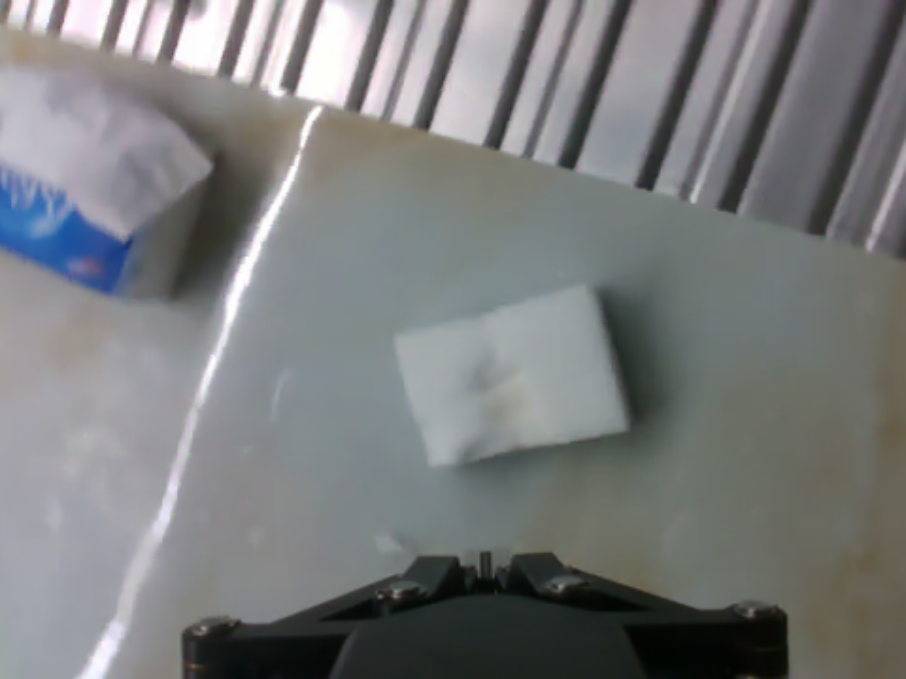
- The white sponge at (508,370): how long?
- 100 millimetres
